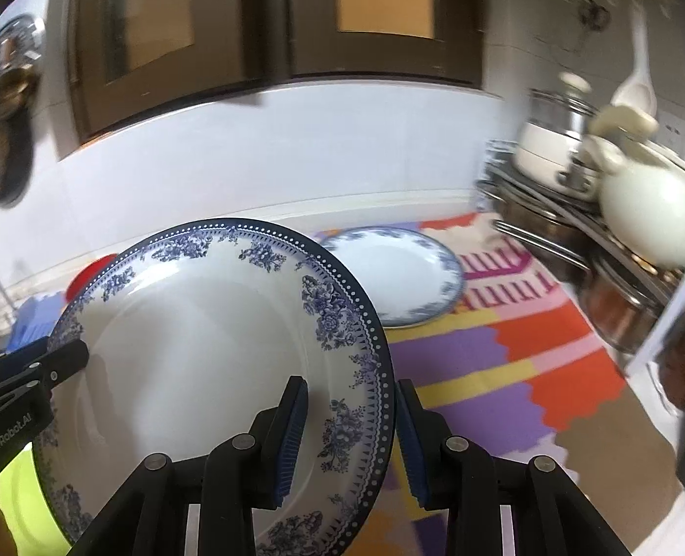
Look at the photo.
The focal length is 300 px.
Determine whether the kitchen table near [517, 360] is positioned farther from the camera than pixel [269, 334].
yes
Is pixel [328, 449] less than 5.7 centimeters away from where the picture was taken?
no
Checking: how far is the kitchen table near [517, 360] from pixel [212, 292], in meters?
0.299 meters
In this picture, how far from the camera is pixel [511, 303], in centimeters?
35.2 centimeters
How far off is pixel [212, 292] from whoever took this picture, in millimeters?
157 millimeters
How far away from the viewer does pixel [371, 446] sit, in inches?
3.8 inches
